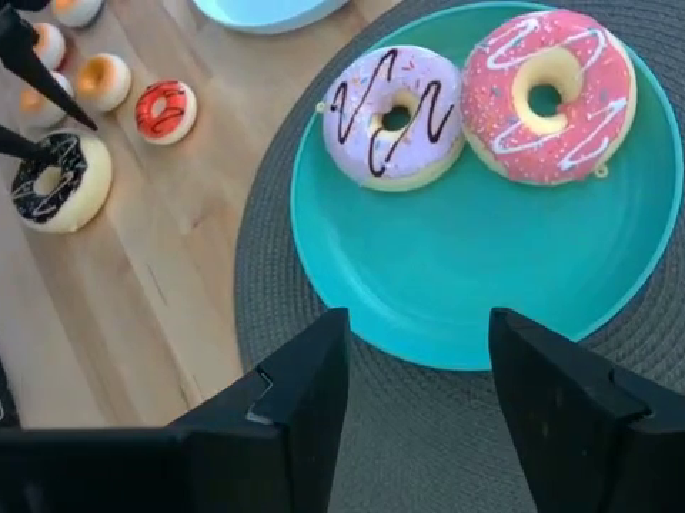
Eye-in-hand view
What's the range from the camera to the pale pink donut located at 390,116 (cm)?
27.1 cm.
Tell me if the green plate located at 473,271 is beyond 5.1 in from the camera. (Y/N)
Y.
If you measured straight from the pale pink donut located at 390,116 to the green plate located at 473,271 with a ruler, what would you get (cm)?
10.3 cm.
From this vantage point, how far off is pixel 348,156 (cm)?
25.3 cm.
